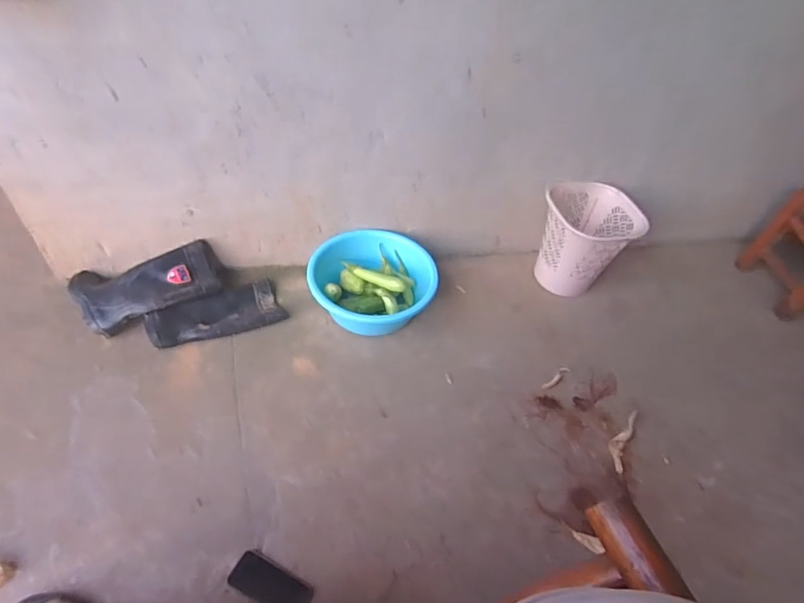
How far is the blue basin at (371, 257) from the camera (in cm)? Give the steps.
Opposite edges: (306, 282), (439, 282)
Real size ≈ 38.1 cm
Size in pixels = 439 - 306 = 133 px
Focal length ≈ 490 px
Depth = focal length * real size / size in pixels = 490 * 38.1 / 133 = 140.4 cm
